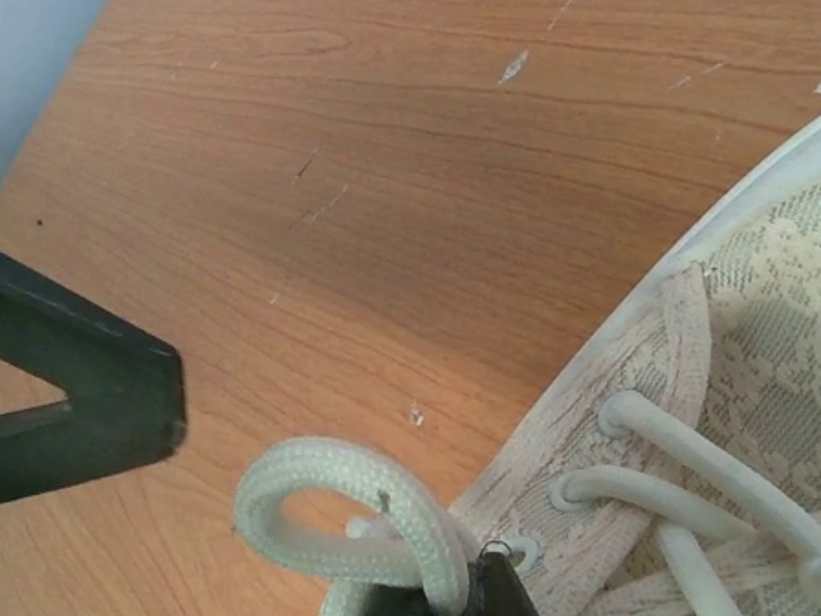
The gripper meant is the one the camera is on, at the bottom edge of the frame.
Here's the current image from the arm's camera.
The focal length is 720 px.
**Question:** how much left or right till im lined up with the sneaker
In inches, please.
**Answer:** Lining my fingers up with the sneaker takes a sideways move of 1.7 in to the right.

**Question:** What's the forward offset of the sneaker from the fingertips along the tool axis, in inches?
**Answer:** Along the gripper's pointing direction, the sneaker lies ahead of the fingertips by 0.4 in.

